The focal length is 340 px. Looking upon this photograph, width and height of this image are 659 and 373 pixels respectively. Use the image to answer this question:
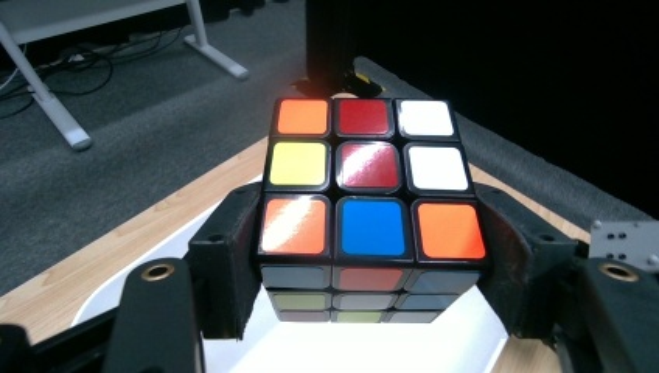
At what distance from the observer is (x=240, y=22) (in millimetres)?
2032

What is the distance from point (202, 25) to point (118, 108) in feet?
1.961

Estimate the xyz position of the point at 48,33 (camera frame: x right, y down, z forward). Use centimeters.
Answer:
(-119.4, -65.3, 142.9)

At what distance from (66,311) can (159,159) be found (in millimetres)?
1045

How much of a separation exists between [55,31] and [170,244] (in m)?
1.785

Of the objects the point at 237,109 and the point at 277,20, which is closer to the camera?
the point at 237,109

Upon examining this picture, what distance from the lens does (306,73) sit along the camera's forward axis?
5.241 feet

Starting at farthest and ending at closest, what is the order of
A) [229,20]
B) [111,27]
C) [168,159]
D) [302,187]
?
[229,20] → [111,27] → [168,159] → [302,187]

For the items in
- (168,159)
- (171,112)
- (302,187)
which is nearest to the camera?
(302,187)

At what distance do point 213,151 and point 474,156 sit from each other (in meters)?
1.089

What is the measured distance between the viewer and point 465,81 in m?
1.451

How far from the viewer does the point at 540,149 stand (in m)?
1.383

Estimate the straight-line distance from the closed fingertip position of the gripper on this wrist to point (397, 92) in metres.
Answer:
1.688

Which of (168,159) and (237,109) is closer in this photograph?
(168,159)

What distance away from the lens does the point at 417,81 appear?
1.646 m

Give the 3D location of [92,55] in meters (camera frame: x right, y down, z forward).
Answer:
(-1.147, -0.638, 1.624)

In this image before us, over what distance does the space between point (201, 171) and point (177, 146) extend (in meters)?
0.171

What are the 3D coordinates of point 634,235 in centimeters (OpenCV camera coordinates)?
(23.6, 3.8, 25.7)

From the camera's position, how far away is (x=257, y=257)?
80 mm

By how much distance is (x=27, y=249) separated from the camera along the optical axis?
990mm

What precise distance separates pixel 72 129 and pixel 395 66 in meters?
1.435

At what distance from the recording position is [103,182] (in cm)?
116.7

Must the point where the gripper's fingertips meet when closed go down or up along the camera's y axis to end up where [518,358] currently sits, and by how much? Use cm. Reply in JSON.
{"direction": "down", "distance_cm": 16.0}

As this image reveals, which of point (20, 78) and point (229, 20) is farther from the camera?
point (229, 20)

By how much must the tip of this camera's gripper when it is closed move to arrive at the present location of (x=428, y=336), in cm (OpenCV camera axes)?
(8.5, 13.8, 20.9)

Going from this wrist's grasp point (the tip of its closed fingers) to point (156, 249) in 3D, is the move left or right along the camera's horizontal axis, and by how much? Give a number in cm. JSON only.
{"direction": "left", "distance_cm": 11.4}

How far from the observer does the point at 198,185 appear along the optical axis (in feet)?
1.382
